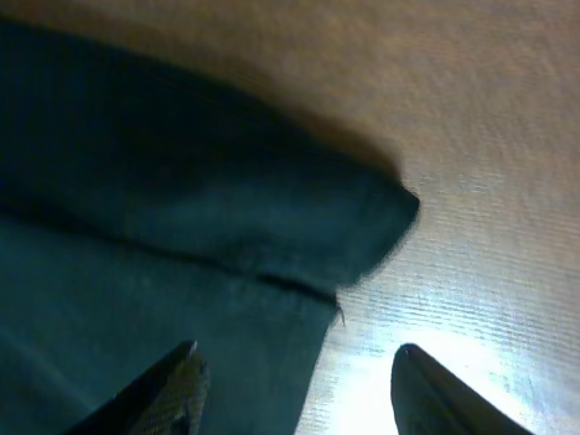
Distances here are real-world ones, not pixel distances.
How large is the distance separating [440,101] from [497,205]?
4.7 cm

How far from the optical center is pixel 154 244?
0.566ft

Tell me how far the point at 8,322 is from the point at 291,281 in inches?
5.24

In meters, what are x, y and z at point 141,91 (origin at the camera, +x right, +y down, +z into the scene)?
(-0.058, -0.050, 0.159)

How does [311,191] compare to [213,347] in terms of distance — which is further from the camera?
[213,347]

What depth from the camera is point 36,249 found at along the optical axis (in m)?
0.18

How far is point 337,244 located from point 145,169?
0.275 ft

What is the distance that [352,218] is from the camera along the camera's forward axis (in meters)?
0.16

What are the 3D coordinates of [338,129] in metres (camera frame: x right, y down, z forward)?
(0.019, -0.035, 0.157)

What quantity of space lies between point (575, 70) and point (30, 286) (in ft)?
0.79

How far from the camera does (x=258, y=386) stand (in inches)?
7.12

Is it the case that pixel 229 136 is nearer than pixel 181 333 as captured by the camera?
Yes

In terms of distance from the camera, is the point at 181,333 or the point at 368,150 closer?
the point at 368,150

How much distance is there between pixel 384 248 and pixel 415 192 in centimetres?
2.6

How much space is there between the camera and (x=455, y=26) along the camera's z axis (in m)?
0.15

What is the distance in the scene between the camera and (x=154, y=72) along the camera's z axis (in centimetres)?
15.8

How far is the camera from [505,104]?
0.15 m

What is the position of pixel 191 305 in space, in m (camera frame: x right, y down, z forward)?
(-0.043, 0.038, 0.176)

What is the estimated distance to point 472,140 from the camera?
155mm

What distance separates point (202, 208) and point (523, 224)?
0.13m

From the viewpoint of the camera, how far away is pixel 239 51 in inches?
6.08
